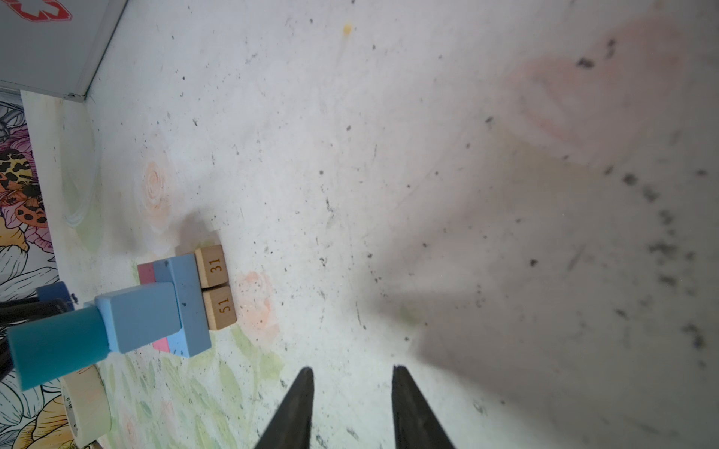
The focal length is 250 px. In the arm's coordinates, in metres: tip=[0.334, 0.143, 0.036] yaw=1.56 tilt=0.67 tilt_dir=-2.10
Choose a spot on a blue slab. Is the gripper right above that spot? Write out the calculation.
Blue slab: pixel (186, 307)
Spot straight below the gripper: (380, 349)
Error right in the image ≈ -0.122 m
Error up in the image ≈ 0.000 m
Image right, in the arm's axes = (cos(yaw), sin(yaw)) = (cos(1.56), sin(1.56)) = (0.011, 1.000)
Image up, in the arm's axes = (-sin(yaw), cos(yaw)) = (-1.000, 0.011)
Move = error right * image right + error up * image up = -0.122 * (0.011, 1.000) + 0.000 * (-1.000, 0.011) = (-0.001, -0.122) m
Goal = tip + move = (0.334, 0.143) + (-0.001, -0.122) = (0.333, 0.021) m
Distance to move = sqrt((-0.001)^2 + (-0.122)^2) = 0.122 m
Lined up (within 0.02 m)? 0.122 >= 0.02, so no
